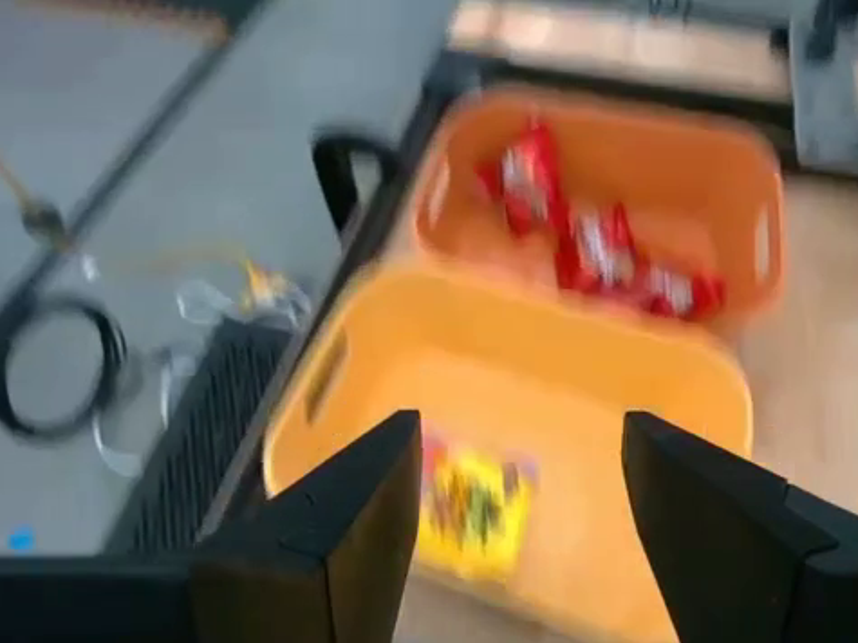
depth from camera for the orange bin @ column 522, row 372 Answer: 0.350 m.
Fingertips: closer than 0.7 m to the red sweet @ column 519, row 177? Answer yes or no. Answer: Yes.
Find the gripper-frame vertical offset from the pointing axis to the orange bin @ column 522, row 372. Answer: 0.087 m down.
